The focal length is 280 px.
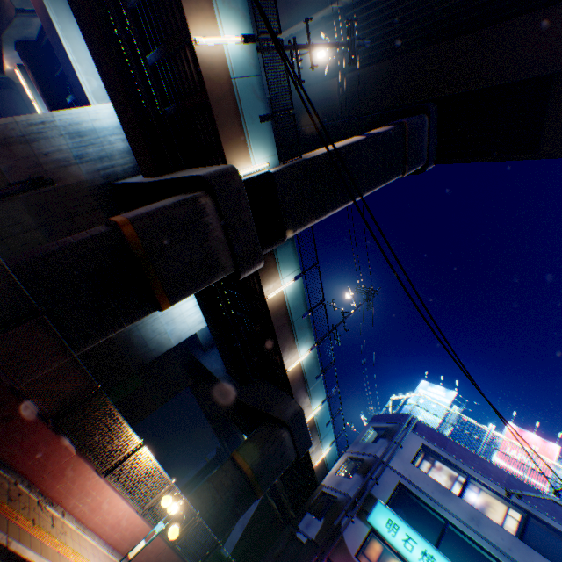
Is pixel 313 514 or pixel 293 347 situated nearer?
pixel 293 347

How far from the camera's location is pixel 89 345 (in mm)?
8484

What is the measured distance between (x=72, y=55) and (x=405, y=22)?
1929 cm

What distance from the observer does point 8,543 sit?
512 cm

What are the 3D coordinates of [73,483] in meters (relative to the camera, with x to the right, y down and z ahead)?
(-5.54, 5.40, 7.50)

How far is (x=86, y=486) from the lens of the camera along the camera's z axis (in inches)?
305

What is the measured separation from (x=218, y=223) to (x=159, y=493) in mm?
9578

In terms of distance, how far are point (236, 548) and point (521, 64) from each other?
172 feet

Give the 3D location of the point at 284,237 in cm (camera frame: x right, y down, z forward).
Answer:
(14, -195, 1258)

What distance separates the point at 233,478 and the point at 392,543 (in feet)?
29.0

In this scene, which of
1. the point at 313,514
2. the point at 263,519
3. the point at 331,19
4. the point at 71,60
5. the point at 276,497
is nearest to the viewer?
the point at 71,60

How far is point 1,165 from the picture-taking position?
42.2 ft

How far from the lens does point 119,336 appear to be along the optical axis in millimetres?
18109

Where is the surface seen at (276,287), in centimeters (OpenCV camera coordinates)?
(-24, 33, 1404)

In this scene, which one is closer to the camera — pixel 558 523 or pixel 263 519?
pixel 558 523

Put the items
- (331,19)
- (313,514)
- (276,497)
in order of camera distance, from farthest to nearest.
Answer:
(276,497), (331,19), (313,514)

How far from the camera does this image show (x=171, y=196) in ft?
36.2

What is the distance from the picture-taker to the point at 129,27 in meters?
10.5

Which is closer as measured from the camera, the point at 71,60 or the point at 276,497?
the point at 71,60

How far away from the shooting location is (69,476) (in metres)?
7.39

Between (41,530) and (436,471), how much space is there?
19.7 metres

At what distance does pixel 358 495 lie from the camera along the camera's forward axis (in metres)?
16.7

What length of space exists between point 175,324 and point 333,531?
51.6ft
